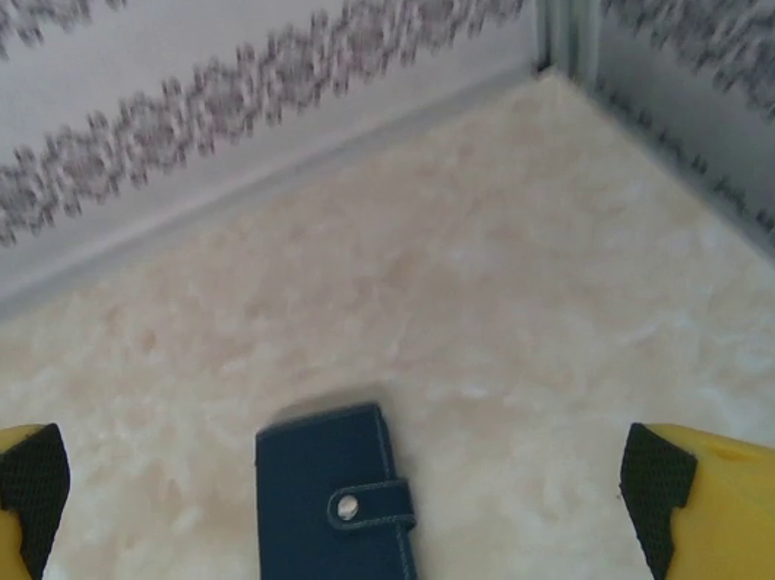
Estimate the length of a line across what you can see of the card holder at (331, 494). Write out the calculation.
Actual span: about 8.0 cm
Edges: (256, 497), (409, 490)
Apparent span = sqrt((409 - 256)^2 + (497 - 490)^2) = 153 px
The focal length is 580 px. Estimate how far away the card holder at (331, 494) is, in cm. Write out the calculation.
Distance from the camera = focal length * actual span / apparent span = 580 * 8.0 / 153 = 30.3 cm
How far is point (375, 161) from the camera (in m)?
0.463
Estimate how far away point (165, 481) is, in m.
0.339
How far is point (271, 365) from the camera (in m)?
0.369
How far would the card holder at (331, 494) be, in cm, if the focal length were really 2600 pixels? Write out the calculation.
Distance from the camera = focal length * actual span / apparent span = 2600 * 8.0 / 153 = 135.9 cm
